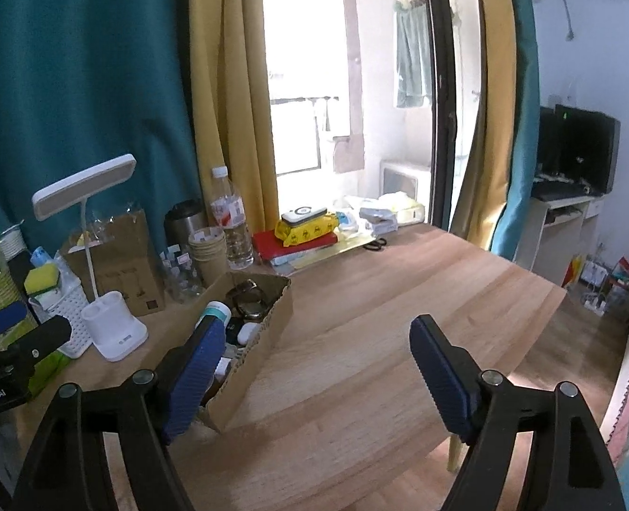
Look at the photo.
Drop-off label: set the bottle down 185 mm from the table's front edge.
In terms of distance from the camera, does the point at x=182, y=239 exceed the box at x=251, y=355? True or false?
true
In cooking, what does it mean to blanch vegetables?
Boil briefly, then cool in ice water
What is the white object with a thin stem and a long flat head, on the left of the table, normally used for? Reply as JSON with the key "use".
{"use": "lighting up a desk"}
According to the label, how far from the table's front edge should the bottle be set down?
The bottle should be set down 185 mm from the table's front edge.
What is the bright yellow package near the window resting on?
A flat red item
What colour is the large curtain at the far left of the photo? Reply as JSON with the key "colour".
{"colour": "teal"}
